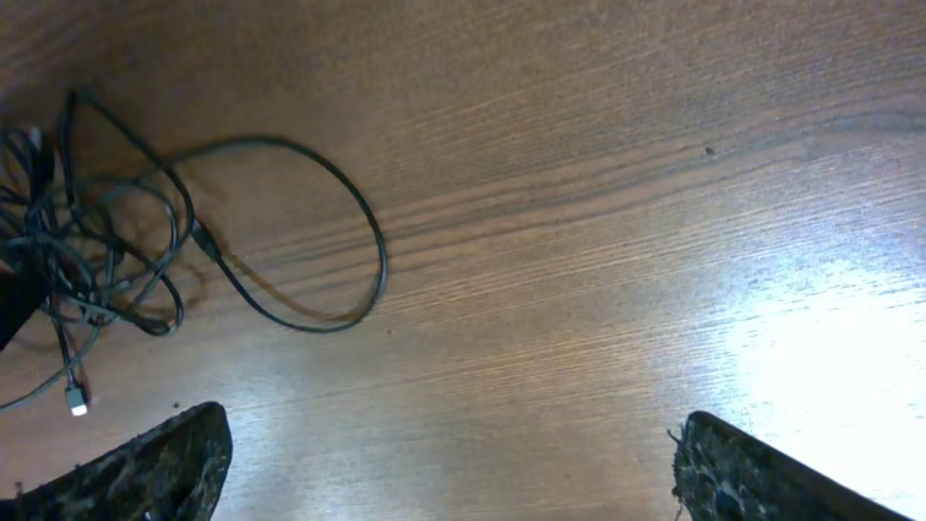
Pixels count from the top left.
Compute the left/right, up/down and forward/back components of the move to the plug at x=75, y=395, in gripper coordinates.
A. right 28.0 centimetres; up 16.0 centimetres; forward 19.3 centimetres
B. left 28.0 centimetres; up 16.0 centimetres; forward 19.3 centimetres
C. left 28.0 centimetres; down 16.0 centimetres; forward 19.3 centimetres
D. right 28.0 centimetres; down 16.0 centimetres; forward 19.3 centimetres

C

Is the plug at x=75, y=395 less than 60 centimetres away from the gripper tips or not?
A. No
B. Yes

B

